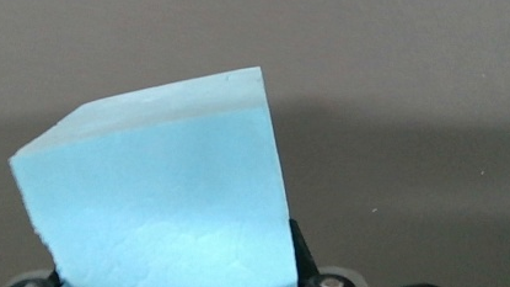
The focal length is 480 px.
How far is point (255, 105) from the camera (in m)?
0.106
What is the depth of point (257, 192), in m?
0.108
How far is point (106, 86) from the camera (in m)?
0.251
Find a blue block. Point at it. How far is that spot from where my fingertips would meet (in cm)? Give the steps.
Where the fingertips would meet: pixel (195, 263), depth: about 16.4 cm
Blue block: pixel (154, 197), depth: about 10.7 cm
Ahead = object depth - fingertip depth = 10.7 - 16.4 = -5.7 cm
Right of the fingertips: about -0.6 cm
Down from the fingertips: about -3.7 cm
Total distance = sqrt(ahead^2 + right^2 + down^2) = sqrt((-5.7)^2 + (-0.6)^2 + (-3.7)^2) = 6.8 cm
